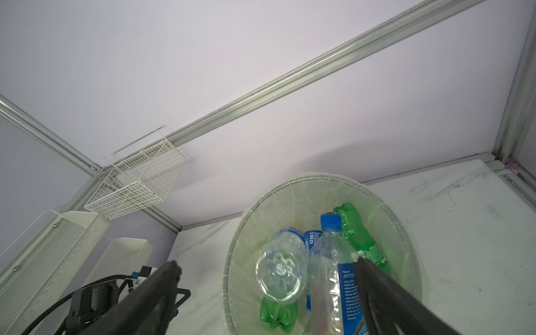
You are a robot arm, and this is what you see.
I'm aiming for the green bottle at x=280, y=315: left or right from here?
right

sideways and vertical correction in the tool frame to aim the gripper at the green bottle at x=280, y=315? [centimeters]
right: 2.4 cm; down: 25.1 cm

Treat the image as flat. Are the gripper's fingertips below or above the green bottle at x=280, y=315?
above

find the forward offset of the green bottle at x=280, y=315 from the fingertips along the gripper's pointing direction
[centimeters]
roughly 10.5 cm

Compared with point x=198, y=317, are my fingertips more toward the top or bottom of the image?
top

